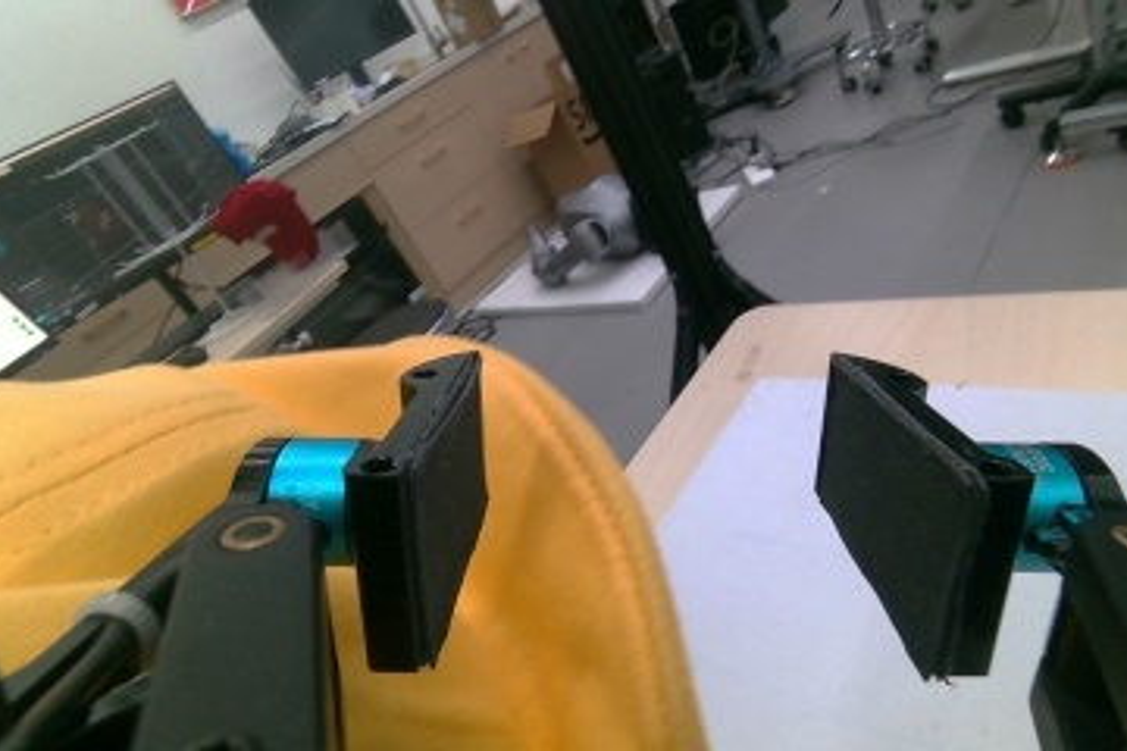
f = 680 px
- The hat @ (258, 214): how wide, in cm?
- My estimate is 13.0 cm.
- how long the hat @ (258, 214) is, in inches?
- My estimate is 8.1 in.
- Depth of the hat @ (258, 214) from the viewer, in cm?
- 137.5 cm or so.
